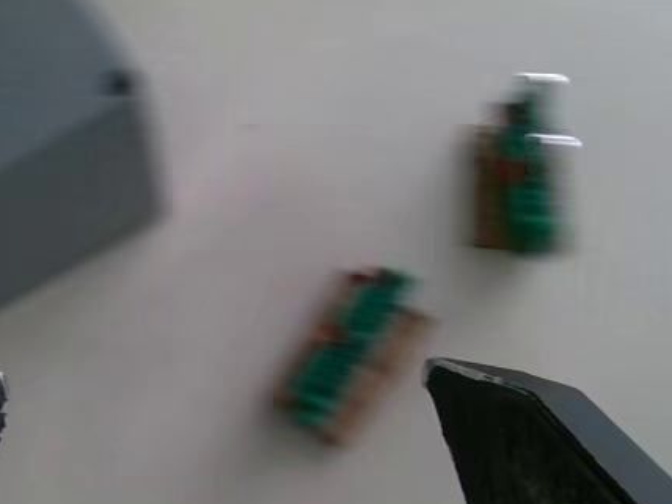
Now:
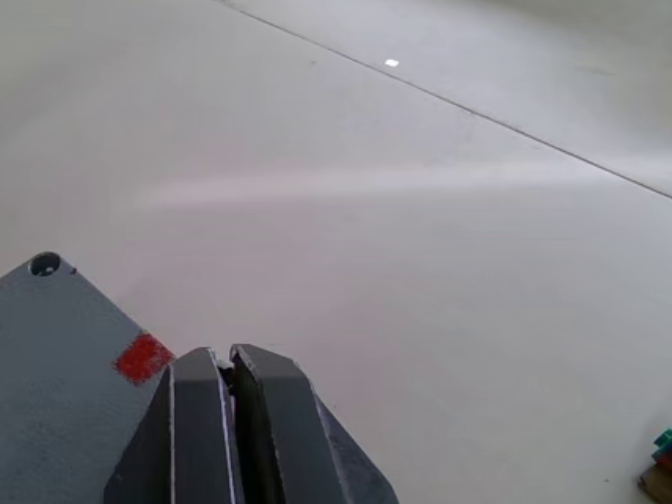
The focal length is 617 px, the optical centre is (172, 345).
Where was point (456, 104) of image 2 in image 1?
out of view
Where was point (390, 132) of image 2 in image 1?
out of view
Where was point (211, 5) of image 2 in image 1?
out of view
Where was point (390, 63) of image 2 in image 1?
out of view
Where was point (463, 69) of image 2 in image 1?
out of view
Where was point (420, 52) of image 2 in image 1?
out of view
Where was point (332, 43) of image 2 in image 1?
out of view
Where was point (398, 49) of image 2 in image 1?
out of view
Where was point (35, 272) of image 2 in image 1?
out of view
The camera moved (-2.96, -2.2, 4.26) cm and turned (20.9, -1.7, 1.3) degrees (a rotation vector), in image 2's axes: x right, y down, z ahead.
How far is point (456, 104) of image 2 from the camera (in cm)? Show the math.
Match in image 1: out of view, so can't triangulate
Depth by eye ≈ 25.6 cm
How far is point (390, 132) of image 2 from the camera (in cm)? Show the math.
Match in image 1: out of view, so can't triangulate
Depth by eye ≈ 24.8 cm
